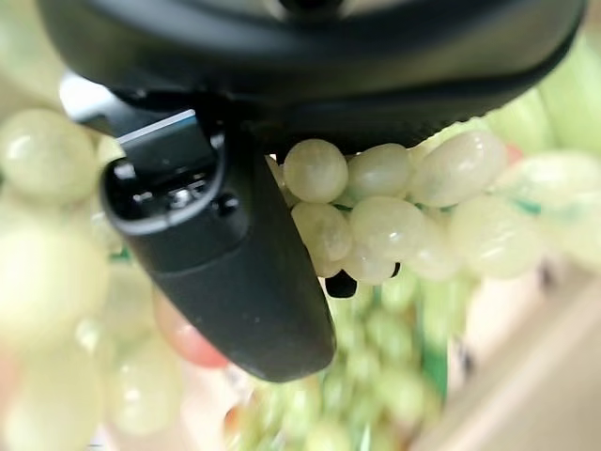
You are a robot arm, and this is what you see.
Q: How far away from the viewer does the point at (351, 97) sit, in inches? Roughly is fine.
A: Around 2 inches
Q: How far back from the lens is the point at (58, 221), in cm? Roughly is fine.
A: Around 8 centimetres
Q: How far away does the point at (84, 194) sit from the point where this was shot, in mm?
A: Around 85 millimetres
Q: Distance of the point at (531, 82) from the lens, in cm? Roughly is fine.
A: Around 5 centimetres
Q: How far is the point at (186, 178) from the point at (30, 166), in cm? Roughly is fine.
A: Around 5 centimetres
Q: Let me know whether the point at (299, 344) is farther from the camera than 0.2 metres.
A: No
